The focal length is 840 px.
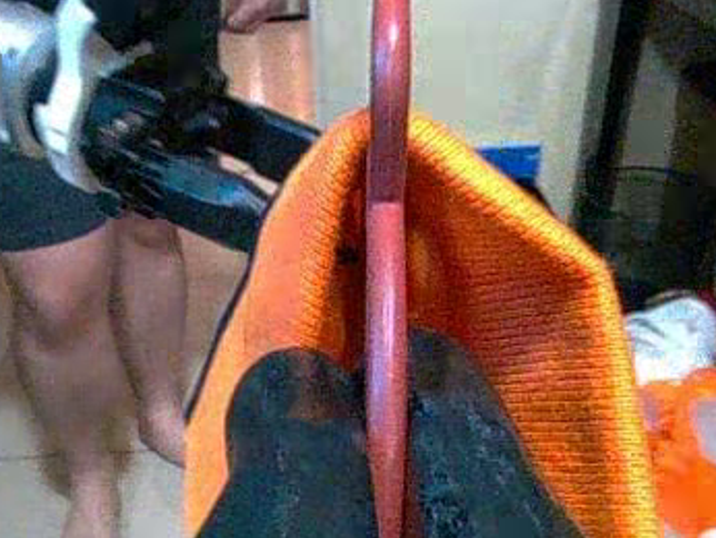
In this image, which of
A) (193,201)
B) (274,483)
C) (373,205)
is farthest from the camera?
(193,201)

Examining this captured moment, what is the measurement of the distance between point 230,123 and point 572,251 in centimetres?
24.0

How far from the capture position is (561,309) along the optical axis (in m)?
0.101

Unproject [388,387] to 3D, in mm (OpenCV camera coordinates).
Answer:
(3, 11, 78)

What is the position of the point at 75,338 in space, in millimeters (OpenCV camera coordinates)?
(-371, 91, 1059)

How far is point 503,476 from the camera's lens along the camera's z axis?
7.1 cm

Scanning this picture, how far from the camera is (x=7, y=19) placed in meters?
0.341

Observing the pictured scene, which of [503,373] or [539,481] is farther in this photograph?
[503,373]

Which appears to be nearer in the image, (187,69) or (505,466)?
(505,466)

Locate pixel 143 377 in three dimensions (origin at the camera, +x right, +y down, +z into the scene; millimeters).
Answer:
(-341, 173, 1289)

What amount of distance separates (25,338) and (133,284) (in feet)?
0.613

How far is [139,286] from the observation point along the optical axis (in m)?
1.198

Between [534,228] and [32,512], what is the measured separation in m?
1.358

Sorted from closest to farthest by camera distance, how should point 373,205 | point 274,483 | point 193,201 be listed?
1. point 274,483
2. point 373,205
3. point 193,201

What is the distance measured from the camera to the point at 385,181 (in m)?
0.091

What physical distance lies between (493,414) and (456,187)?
33 millimetres

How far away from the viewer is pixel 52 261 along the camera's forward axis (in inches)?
38.14

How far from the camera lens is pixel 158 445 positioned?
4.434 ft

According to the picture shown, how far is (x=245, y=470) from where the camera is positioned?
0.230ft

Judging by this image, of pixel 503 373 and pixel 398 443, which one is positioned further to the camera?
pixel 503 373

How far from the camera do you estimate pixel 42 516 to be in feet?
4.175
